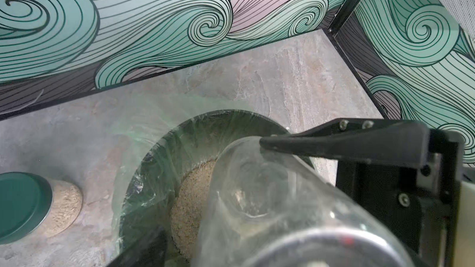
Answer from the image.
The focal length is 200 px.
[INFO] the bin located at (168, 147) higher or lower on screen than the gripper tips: higher
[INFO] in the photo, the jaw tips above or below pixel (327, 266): above
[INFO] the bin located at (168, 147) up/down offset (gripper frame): down by 1.4 in
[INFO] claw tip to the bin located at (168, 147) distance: 6.3 in
